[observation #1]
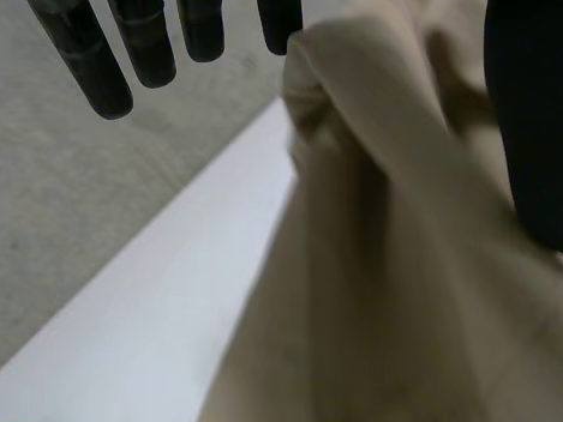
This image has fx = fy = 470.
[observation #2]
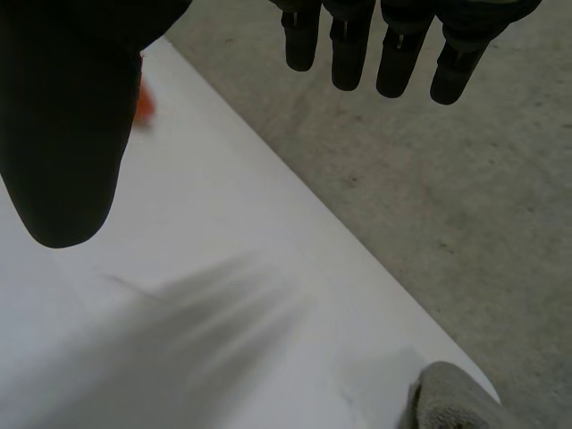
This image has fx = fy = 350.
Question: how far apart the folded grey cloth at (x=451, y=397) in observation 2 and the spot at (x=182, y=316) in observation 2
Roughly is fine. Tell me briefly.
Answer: 24 centimeters or so.

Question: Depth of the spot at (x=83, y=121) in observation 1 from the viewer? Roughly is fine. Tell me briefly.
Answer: 62 centimeters.

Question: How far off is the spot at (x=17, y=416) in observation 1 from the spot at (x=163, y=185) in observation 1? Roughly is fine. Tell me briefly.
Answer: Looks like 34 centimeters.

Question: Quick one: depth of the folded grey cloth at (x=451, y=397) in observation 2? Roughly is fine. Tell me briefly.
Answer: About 30 centimeters from the camera.

